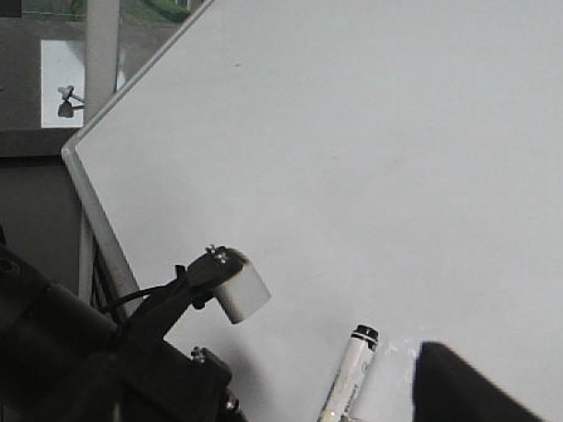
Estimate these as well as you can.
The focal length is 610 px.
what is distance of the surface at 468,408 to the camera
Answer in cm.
roughly 8.8 cm
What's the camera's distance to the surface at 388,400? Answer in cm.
roughly 33.8 cm
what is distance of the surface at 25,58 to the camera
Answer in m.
roughly 1.041 m
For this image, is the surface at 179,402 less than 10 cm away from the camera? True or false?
false
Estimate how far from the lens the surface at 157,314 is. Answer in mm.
roughly 275 mm
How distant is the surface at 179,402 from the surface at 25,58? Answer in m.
roughly 0.934 m
